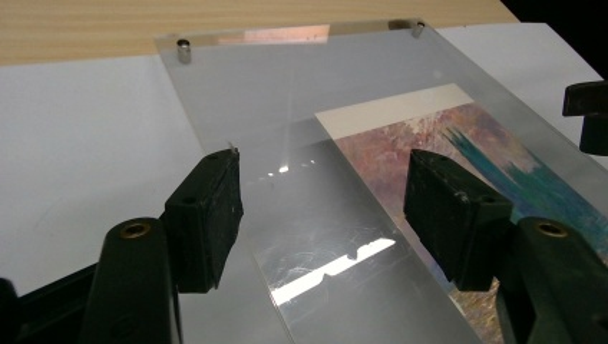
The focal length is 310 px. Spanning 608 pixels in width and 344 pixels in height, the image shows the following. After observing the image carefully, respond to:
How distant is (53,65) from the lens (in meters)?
0.174

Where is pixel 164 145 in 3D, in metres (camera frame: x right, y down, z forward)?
(-0.077, -0.015, 0.172)

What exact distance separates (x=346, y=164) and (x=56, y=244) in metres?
0.156

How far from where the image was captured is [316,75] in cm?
23.6

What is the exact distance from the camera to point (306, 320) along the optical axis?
15.1 centimetres

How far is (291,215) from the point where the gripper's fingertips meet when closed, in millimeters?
75

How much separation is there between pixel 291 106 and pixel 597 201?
200mm

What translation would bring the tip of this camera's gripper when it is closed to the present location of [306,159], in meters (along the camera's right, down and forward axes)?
(-0.003, -0.003, 0.089)

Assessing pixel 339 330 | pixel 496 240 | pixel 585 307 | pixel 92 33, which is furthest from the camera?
pixel 92 33

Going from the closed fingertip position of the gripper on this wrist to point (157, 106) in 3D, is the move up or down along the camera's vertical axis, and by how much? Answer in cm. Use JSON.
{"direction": "up", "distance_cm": 3.4}

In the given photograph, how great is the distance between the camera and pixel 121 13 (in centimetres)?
22.9

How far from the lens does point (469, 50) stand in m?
0.323

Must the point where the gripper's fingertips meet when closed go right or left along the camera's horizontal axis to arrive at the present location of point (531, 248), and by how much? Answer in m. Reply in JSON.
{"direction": "right", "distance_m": 0.042}

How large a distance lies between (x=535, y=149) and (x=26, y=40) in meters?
0.339

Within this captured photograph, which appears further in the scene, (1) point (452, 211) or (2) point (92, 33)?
(2) point (92, 33)

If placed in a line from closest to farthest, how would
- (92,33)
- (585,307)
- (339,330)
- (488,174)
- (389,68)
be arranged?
(585,307) < (339,330) < (488,174) < (92,33) < (389,68)

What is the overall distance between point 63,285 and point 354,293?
0.135m

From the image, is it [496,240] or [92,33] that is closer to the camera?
[496,240]

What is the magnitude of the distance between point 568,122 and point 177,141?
14.87 inches

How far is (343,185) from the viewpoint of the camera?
0.195 m

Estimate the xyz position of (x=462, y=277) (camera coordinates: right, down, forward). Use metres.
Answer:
(0.040, 0.027, 0.078)

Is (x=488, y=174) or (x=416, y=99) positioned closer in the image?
(x=488, y=174)

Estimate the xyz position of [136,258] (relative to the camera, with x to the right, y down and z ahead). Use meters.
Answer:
(-0.033, 0.017, 0.061)

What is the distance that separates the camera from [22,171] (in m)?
0.144

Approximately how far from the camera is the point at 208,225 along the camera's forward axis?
73 mm

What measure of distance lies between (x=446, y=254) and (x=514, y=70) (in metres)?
0.343

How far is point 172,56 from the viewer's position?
203 mm
